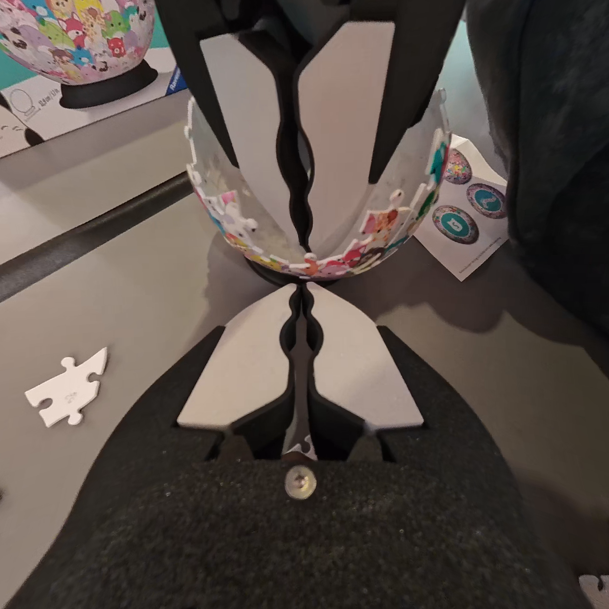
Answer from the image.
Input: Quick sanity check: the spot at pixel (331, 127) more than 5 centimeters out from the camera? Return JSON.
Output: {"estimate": true}
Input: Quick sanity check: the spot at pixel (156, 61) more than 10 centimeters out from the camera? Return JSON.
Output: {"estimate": true}
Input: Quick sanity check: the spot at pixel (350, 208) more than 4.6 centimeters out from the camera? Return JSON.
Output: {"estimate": true}
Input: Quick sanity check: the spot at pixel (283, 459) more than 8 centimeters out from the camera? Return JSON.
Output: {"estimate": true}
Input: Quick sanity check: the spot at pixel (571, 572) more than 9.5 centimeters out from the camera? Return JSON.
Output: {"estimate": true}
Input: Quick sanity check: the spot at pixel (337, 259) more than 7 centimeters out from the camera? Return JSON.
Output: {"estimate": true}
